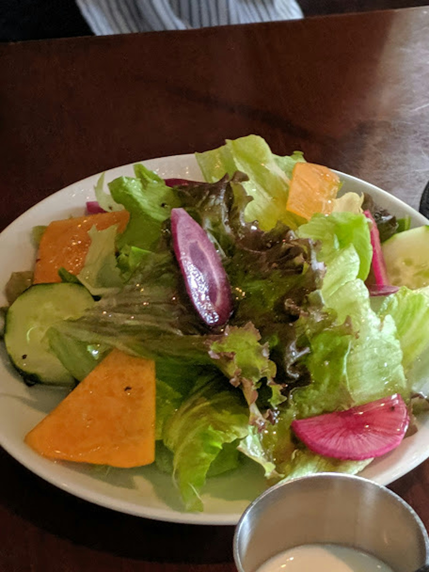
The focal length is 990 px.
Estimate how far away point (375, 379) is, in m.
0.41
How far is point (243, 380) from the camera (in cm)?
38.8
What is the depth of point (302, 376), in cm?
40.2
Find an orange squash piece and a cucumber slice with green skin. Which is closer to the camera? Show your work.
Orange squash piece: at (104, 417), depth ≈ 39.3 cm
Cucumber slice with green skin: at (36, 327), depth ≈ 43.5 cm
Compare the depths: 39.3 < 43.5
Answer: orange squash piece
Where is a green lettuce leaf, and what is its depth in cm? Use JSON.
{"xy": [358, 322], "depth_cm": 41.6}
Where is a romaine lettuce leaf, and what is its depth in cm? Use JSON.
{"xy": [204, 434], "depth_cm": 38.6}
